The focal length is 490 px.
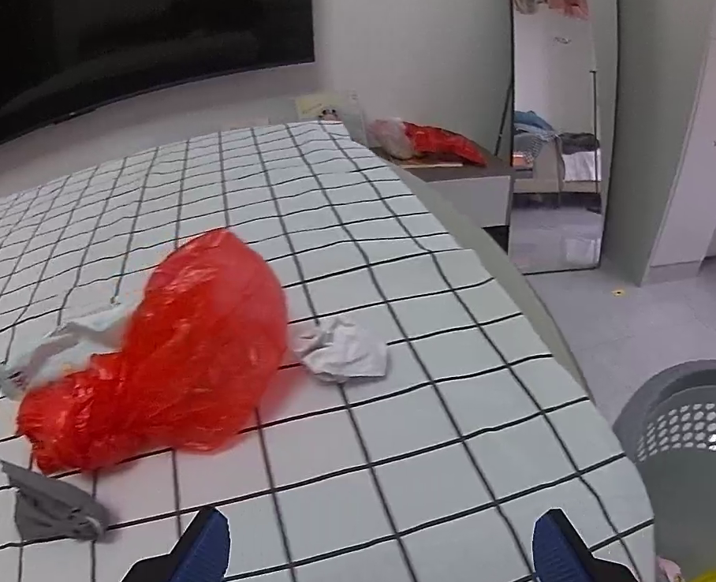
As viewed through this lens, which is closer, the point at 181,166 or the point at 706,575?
the point at 706,575

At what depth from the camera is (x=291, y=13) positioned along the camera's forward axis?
1.20m

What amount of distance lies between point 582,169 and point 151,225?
1.52 m

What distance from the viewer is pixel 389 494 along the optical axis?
7.86 inches

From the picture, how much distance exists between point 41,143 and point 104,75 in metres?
0.30

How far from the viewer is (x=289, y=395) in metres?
0.25

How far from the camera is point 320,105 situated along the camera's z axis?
1.41 m

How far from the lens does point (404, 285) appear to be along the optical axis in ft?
1.08

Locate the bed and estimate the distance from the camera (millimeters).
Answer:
(382, 373), 254 millimeters

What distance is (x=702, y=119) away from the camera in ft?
4.02

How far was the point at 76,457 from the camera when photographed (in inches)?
7.64

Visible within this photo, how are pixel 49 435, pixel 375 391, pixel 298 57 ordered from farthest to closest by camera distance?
pixel 298 57 → pixel 375 391 → pixel 49 435

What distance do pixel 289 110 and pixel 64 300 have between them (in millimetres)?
1215

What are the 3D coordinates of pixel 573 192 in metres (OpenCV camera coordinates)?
(0.748, -0.378, 1.575)

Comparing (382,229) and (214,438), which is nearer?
(214,438)

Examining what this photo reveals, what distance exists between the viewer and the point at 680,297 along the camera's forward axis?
1.56m

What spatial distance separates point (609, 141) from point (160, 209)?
159.1 cm

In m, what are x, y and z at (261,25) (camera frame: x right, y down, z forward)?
(-0.272, -0.761, 1.201)

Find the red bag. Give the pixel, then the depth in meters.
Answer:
(168, 356), 0.195 meters
